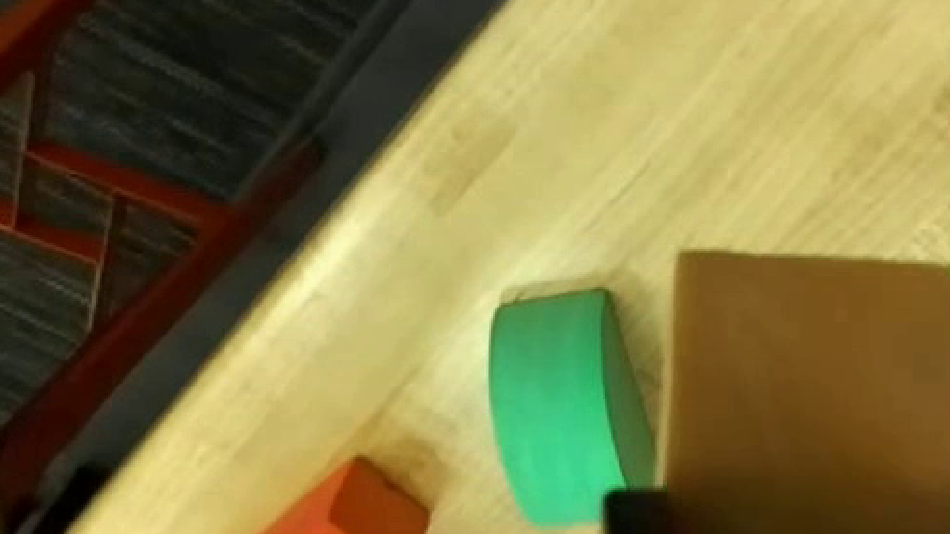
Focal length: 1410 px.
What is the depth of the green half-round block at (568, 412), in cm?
43.5
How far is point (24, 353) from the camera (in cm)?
173.8
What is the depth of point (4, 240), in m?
1.641
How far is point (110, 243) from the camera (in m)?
1.405
